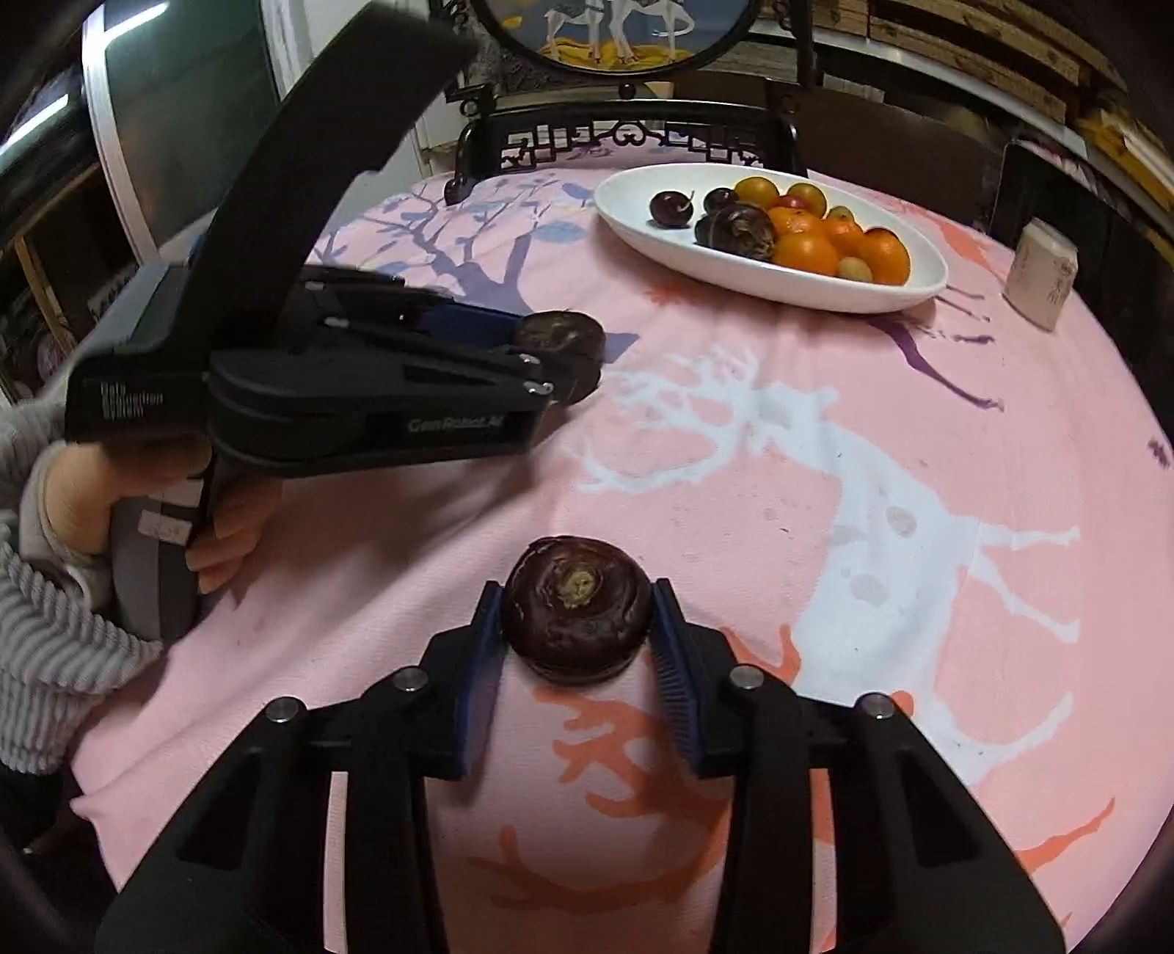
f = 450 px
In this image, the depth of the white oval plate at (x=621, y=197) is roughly 289 millimetres.
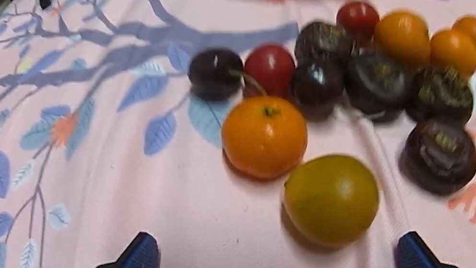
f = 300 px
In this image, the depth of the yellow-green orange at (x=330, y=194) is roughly 99 millimetres.
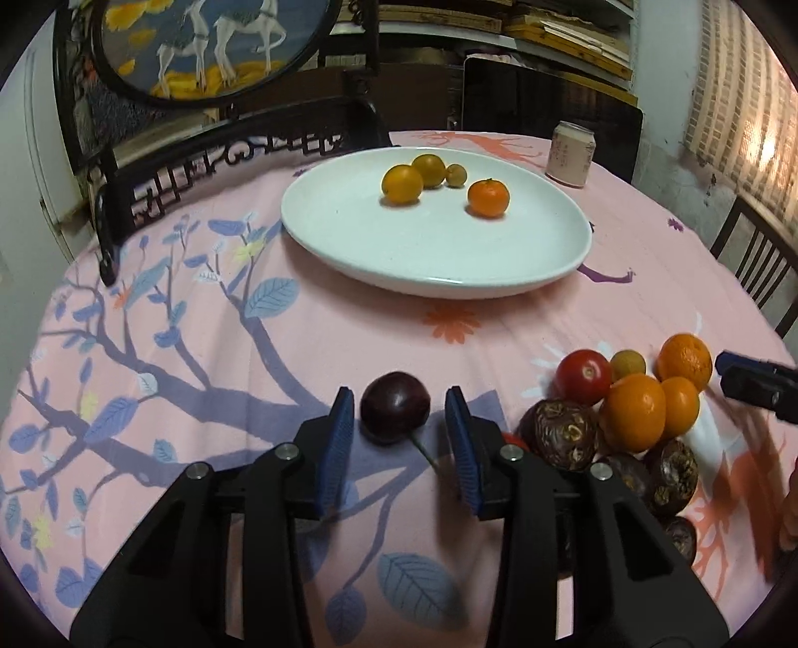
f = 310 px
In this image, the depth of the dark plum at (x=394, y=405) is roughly 111 millimetres.
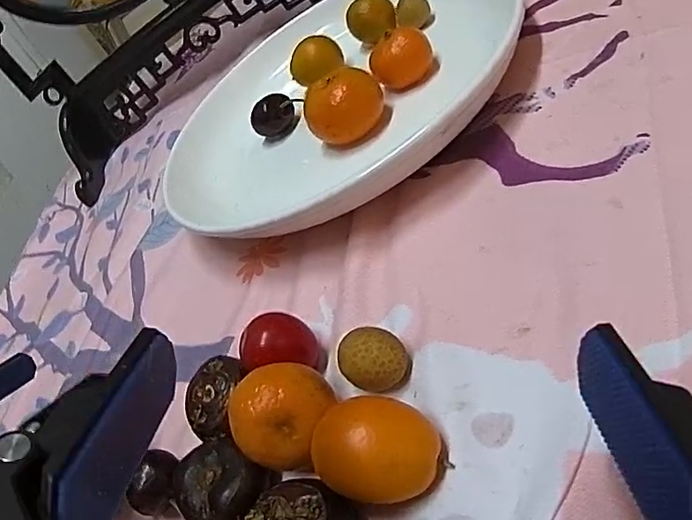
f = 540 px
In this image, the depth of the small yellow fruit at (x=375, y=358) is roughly 184 millimetres.
